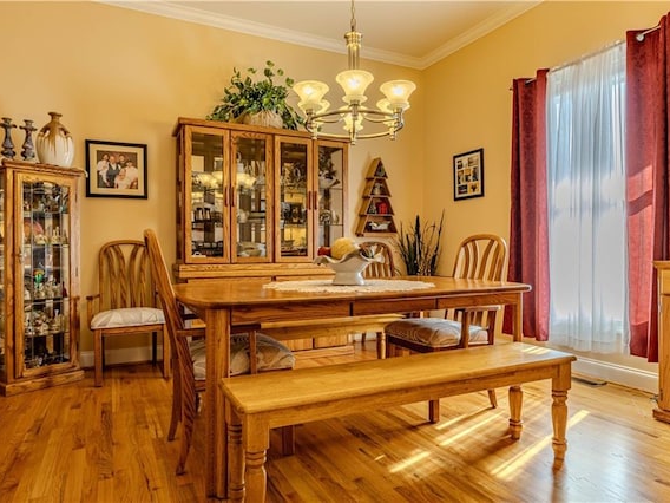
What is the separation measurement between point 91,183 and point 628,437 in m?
3.82

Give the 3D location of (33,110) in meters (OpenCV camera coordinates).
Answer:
(-2.22, -1.04, 3.33)

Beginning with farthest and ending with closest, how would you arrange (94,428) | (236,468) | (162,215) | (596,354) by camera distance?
1. (162,215)
2. (596,354)
3. (94,428)
4. (236,468)

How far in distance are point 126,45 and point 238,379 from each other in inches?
125

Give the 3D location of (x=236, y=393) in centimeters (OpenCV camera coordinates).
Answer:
(-32, 47, 149)

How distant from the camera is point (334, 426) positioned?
234 centimetres

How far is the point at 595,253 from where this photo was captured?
3.05 metres

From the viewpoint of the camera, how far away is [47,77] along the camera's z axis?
3375 millimetres

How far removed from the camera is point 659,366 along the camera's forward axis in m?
2.40

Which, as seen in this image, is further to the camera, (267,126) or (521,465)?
(267,126)

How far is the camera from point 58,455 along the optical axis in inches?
78.0

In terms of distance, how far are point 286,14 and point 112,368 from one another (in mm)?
3211

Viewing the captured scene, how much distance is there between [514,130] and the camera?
3617 mm

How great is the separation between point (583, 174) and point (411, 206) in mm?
1920

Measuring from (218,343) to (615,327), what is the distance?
2.62 m

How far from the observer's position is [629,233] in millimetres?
2808

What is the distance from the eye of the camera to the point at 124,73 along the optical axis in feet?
11.8

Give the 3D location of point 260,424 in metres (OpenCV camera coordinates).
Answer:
(-0.23, 0.52, 1.37)

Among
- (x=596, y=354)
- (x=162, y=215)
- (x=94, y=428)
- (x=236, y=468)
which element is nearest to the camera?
(x=236, y=468)

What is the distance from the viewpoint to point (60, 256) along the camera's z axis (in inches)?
125

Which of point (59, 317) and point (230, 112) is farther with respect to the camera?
point (230, 112)

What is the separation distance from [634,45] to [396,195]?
2419 millimetres

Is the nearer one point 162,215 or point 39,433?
point 39,433
